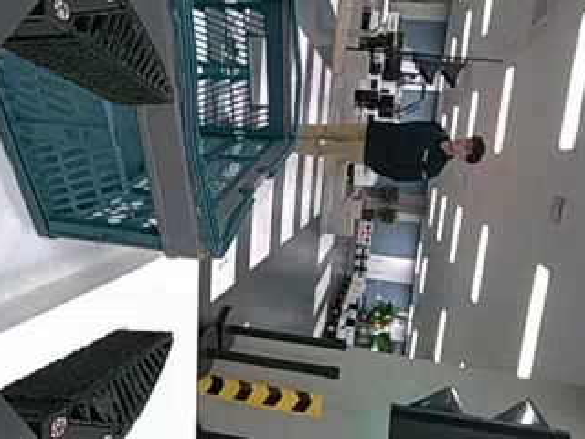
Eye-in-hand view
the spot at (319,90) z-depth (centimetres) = 527
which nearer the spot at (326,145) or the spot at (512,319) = spot at (326,145)
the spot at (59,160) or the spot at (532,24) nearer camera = spot at (59,160)
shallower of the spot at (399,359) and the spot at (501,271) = spot at (399,359)
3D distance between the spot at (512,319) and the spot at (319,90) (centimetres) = 373
